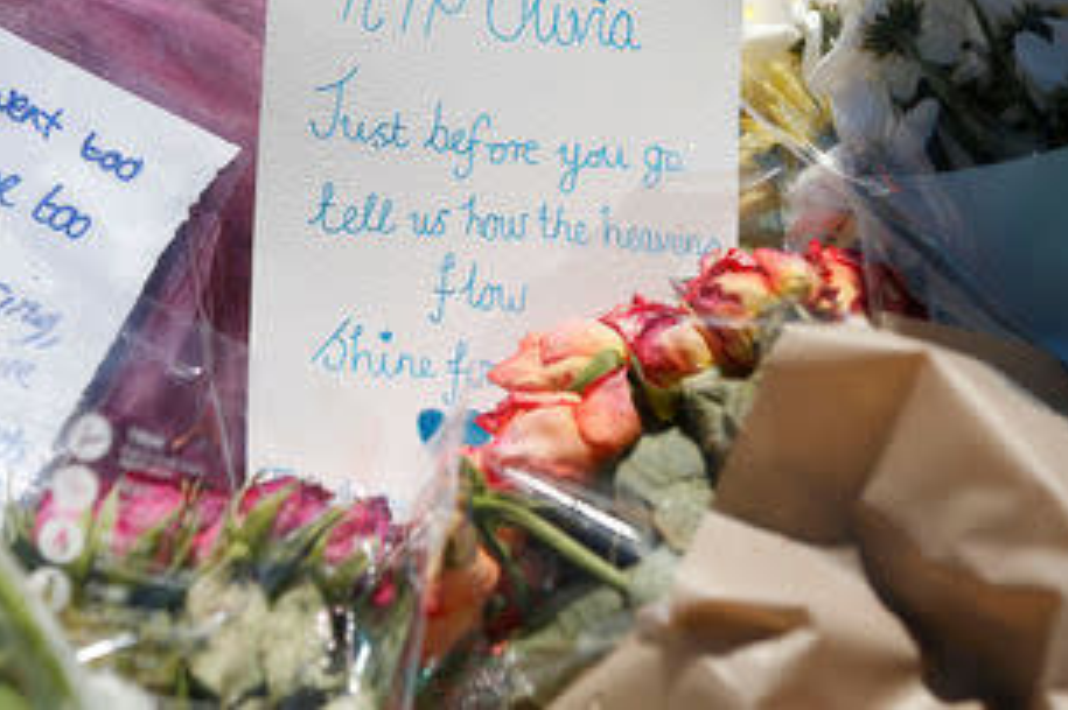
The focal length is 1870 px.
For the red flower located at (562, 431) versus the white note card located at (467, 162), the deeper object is the white note card.
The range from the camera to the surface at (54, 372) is 553 millimetres.
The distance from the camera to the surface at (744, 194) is 617 millimetres.
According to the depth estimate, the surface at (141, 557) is 503 millimetres from the camera.
